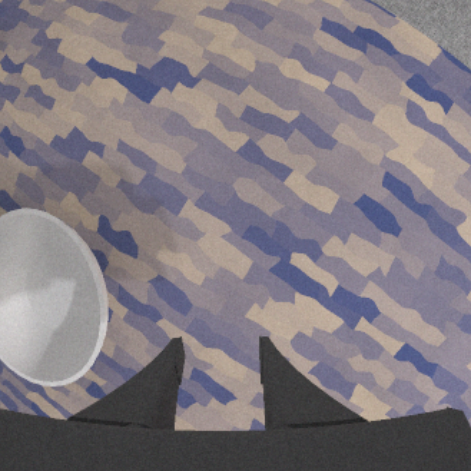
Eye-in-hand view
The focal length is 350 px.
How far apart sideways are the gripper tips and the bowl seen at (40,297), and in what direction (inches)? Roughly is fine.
Around 5 in left.

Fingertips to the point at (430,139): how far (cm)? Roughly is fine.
16 cm.

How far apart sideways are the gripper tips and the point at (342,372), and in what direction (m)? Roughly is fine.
0.07 m right, more or less.

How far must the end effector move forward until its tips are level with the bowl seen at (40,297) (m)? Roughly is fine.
0.08 m more.

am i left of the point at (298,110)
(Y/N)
Y

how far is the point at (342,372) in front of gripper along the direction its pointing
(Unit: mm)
Around 43 mm forward.

